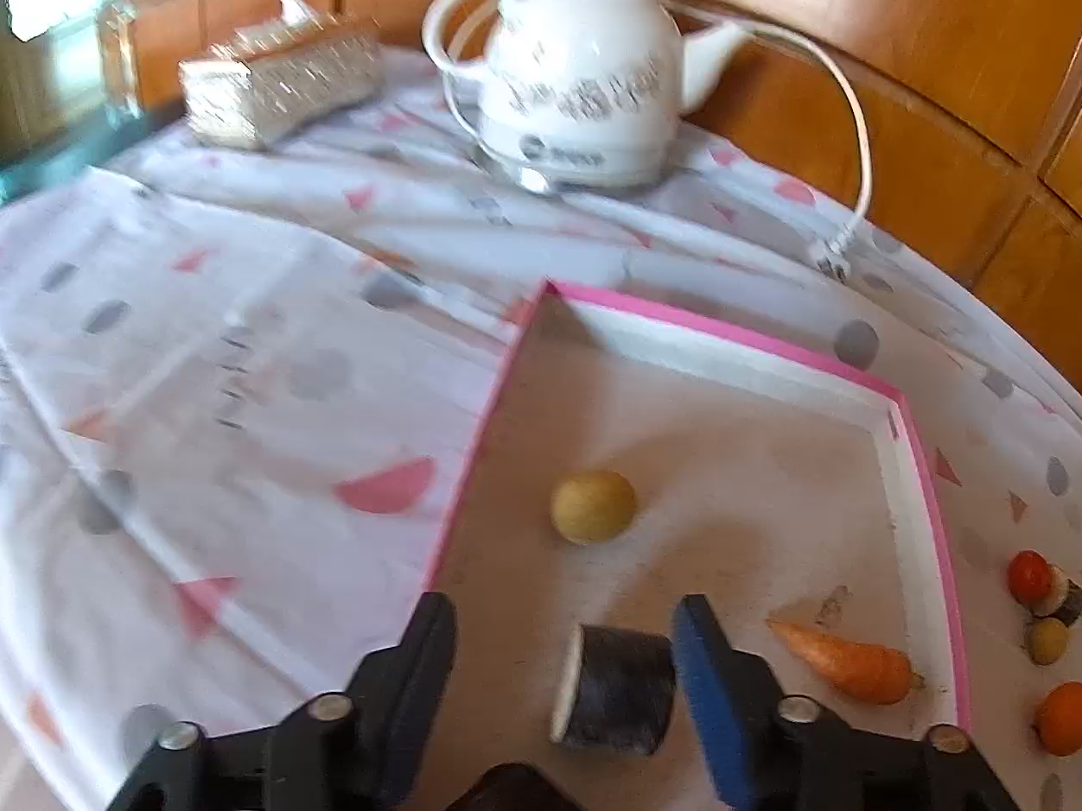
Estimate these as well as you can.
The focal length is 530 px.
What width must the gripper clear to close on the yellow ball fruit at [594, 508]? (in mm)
I'd say 29 mm.
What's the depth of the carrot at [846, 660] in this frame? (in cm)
Around 15.8 cm.
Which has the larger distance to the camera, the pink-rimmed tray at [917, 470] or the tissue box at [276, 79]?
The tissue box lies farther out.
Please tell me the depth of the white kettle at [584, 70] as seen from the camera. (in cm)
Roughly 26.8 cm.
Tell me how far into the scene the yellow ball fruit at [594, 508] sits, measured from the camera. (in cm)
17.0 cm, roughly.
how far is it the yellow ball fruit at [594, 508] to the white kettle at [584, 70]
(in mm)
Estimated: 281 mm.
